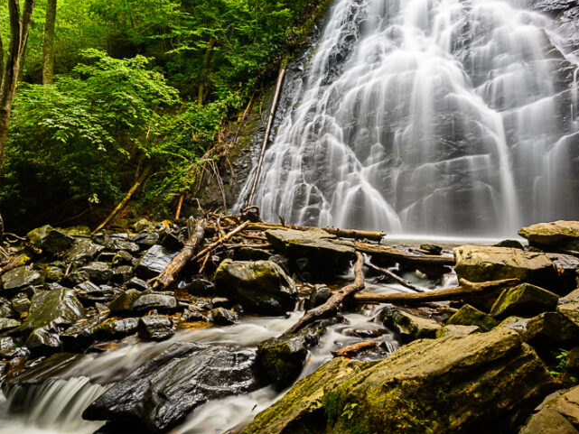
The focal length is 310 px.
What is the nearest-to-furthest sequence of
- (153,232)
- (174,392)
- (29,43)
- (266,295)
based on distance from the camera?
(174,392), (266,295), (153,232), (29,43)

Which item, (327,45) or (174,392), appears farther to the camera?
(327,45)

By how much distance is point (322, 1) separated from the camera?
16477 mm

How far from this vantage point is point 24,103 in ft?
24.2

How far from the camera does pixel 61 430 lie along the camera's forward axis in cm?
271

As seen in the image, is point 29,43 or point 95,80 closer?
point 95,80

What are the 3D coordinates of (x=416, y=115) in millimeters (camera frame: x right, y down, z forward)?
(4002, -3258, 10151)

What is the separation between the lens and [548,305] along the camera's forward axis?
306cm

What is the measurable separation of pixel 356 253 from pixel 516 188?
199 inches

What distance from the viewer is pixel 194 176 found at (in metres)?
10.8

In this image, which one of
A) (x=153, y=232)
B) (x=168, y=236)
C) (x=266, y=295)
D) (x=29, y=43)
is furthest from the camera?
(x=29, y=43)

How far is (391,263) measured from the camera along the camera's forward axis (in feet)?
19.5

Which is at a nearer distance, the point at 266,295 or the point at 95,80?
the point at 266,295

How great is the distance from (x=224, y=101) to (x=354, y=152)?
6084mm

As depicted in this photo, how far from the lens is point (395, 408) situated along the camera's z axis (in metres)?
1.53

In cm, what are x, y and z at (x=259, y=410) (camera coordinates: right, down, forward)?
(-28, 171, 273)

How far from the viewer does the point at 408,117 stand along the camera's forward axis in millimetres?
10257

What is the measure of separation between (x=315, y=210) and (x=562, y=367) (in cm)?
777

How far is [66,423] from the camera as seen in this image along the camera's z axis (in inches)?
109

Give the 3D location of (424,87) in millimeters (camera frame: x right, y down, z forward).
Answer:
(4446, -4363, 10662)

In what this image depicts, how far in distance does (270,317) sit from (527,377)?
3150 mm

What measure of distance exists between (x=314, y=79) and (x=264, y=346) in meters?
12.5

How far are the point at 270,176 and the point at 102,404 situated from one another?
8855 millimetres
